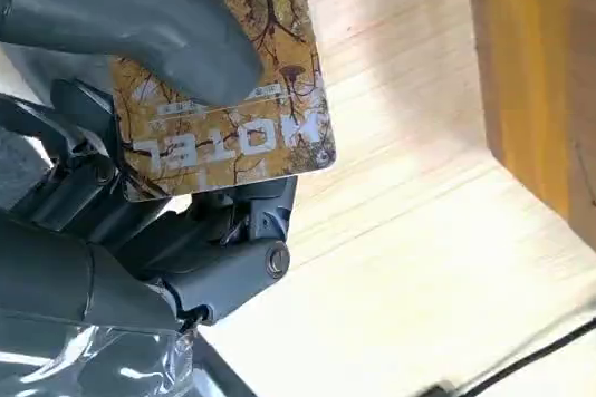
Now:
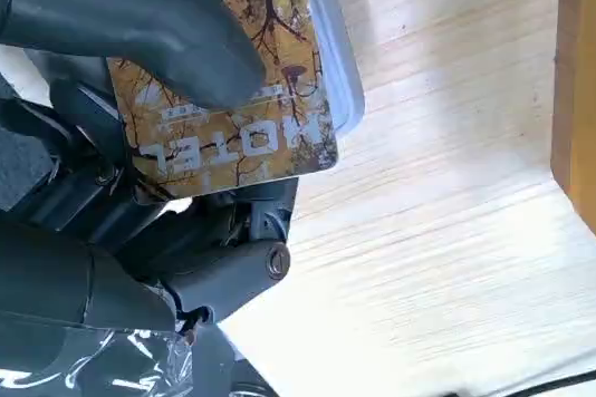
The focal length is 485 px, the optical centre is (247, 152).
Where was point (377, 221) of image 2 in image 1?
[347, 213]
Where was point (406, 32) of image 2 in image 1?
[353, 33]
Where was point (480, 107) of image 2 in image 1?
[422, 96]
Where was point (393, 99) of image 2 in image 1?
[350, 94]
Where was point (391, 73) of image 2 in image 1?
[345, 70]
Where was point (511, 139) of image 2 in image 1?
[452, 123]
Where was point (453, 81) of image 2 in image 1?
[396, 75]
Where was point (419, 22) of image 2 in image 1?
[362, 24]
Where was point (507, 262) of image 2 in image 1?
[466, 241]
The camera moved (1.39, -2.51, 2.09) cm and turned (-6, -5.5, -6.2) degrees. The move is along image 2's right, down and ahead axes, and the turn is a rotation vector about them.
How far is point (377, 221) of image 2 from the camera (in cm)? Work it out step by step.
Same point in image 1: (347, 213)
Lens distortion: small
Corrected for the turn = (347, 213) rotated by (6, 5.5, 6.2) degrees = (391, 176)
Disparity in y = 176 − 221 = -45 px
Pixels from centre = 176 − 152 = 24 px
Depth = (focal length × move down − pixels from centre × move ahead) ÷ disparity = (485 × (-2.51) − 24 × 2.09) ÷ (-45) = (-1217.35 − 50.16) ÷ (-45) = -1267.51 ÷ (-45) = 28.2 cm
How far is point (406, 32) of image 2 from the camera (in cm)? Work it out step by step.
Same point in image 1: (353, 33)
Lens distortion: small
Corrected for the turn = (353, 33) rotated by (6, 5.5, 6.2) degrees = (423, -11)
Disparity in y = -11 − 32 = -43 px
Pixels from centre = -11 − 152 = -163 px
Depth = (focal length × move down − pixels from centre × move ahead) ÷ disparity = (485 × (-2.51) − (-163) × 2.09) ÷ (-43) = (-1217.35 − (-340.67)) ÷ (-43) = -876.68 ÷ (-43) = 20.4 cm
